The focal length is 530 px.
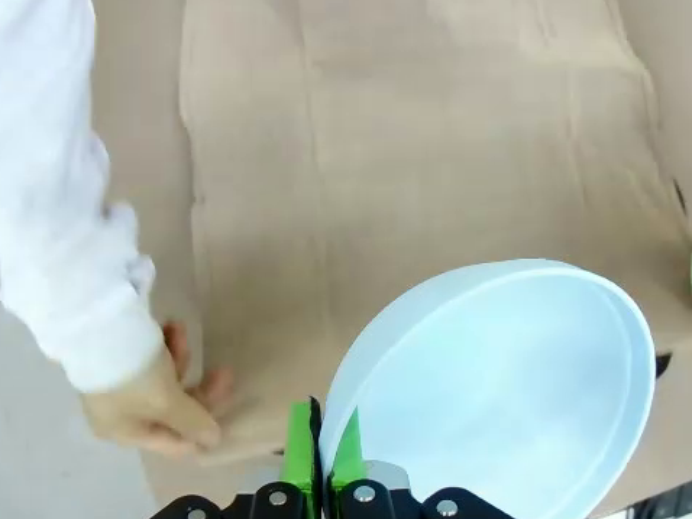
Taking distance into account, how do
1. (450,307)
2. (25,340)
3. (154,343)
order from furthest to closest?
(25,340), (154,343), (450,307)

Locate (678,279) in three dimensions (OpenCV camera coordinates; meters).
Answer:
(0.308, 0.016, 0.422)

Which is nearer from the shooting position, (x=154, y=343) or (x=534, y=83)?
(x=154, y=343)

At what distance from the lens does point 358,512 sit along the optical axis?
0.099 meters

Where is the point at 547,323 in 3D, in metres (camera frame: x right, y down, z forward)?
(0.061, 0.019, 0.150)

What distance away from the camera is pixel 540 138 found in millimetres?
425

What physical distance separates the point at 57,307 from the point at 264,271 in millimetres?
194

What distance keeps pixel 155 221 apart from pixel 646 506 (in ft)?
2.399

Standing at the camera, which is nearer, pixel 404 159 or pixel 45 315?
pixel 45 315

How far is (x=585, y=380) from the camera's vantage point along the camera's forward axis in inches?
6.19

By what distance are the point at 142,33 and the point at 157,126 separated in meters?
0.087

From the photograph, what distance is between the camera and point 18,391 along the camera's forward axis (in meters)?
1.286

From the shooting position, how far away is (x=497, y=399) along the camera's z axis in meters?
0.165

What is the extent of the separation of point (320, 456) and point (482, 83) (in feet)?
1.239

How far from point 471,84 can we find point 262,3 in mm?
190

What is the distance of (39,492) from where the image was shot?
1.312m

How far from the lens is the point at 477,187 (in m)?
0.426

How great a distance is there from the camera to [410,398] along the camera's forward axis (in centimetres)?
15.8

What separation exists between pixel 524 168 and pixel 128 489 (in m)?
1.393

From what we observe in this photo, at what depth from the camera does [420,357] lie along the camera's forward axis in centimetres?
15.3

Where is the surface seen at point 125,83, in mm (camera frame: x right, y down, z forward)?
(-191, -154, 413)

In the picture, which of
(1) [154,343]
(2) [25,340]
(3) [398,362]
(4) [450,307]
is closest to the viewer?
(4) [450,307]
